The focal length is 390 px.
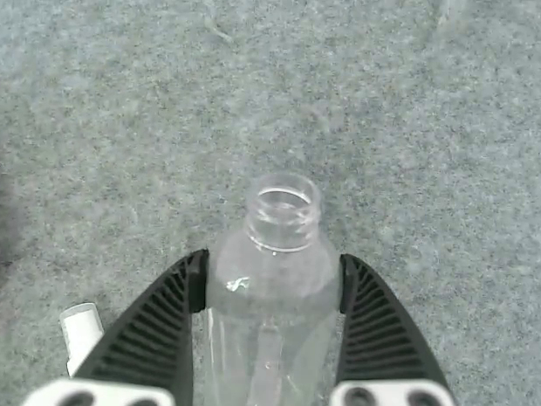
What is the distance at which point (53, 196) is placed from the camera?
0.806 ft

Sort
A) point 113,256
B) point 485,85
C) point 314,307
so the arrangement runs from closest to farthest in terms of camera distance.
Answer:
point 314,307, point 113,256, point 485,85

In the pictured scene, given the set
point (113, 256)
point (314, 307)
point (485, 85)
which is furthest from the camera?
point (485, 85)

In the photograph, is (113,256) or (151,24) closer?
(113,256)

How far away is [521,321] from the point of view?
0.712 ft

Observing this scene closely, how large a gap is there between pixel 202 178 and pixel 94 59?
125 millimetres

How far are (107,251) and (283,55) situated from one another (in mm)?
180

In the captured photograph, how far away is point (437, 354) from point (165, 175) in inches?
7.44

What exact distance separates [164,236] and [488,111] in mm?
231

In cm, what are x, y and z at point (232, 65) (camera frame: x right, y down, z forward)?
(-2.7, -9.9, 28.4)

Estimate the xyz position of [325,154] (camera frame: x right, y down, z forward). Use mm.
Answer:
(36, -31, 256)

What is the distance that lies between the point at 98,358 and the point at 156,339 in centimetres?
1.3

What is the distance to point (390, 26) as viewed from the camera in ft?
0.978

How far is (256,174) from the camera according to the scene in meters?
0.251

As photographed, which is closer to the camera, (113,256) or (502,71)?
(113,256)

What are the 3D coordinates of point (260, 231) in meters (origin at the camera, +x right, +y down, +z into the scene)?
(-0.003, 0.009, 0.122)

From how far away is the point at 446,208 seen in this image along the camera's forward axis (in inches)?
9.52

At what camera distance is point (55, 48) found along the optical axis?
0.951 ft

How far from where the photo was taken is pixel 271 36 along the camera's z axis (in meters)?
0.294

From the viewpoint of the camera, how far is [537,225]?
0.238 m

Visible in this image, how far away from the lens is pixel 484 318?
21.8 centimetres

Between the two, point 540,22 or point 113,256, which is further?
point 540,22

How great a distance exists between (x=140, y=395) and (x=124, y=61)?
26.4cm
